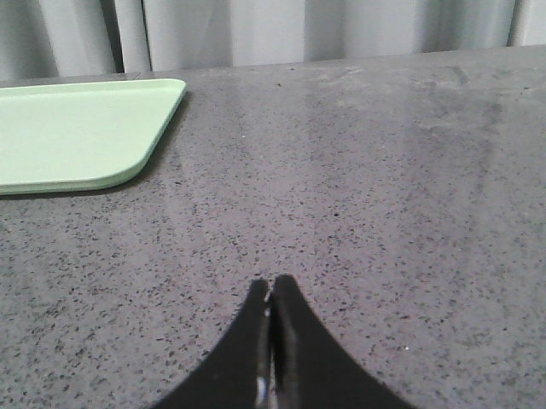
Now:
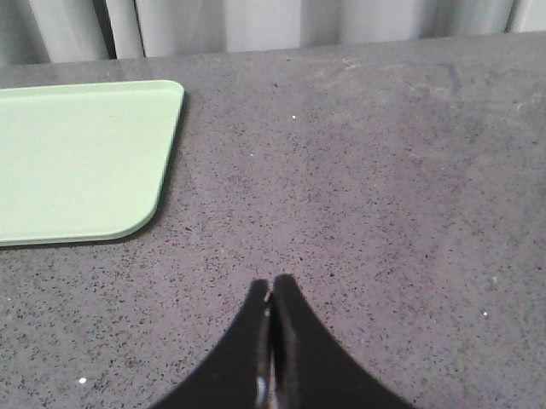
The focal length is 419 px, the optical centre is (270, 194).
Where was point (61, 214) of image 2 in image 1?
[44, 172]
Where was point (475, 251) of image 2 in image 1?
[500, 193]
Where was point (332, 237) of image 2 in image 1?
[336, 186]
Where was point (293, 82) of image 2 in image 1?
[296, 82]
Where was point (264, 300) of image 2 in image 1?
on the gripper
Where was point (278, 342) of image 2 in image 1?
on the gripper
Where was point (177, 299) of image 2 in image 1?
[158, 237]
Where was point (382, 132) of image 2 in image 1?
[389, 111]
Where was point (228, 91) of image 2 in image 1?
[230, 89]
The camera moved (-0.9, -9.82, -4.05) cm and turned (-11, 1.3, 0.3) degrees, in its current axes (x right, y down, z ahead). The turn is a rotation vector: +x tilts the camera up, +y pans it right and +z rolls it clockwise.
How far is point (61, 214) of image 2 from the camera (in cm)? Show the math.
Match in image 1: (44, 172)
Lens distortion: small
With the camera's turn undone = (44, 172) rotated by (11, -1.3, -0.3) degrees = (24, 90)
Parallax in y = 90 - 214 = -124 px
Pixels from centre = 90 - 194 = -104 px
Depth = (focal length * move down - pixels from centre * move ahead) / parallax = (419 * (-9.82) - (-104) * (-4.05)) / (-124) = (-4114.58 - 421.2) / (-124) = -4535.78 / (-124) = 36.6 cm
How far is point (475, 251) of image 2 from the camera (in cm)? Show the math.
Match in image 1: (500, 193)
Lens distortion: small
With the camera's turn undone = (500, 193) rotated by (11, -1.3, -0.3) degrees = (492, 111)
Parallax in y = 111 - 251 = -140 px
Pixels from centre = 111 - 194 = -83 px
Depth = (focal length * move down - pixels from centre * move ahead) / parallax = (419 * (-9.82) - (-83) * (-4.05)) / (-140) = (-4114.58 - 336.15) / (-140) = -4450.73 / (-140) = 31.8 cm
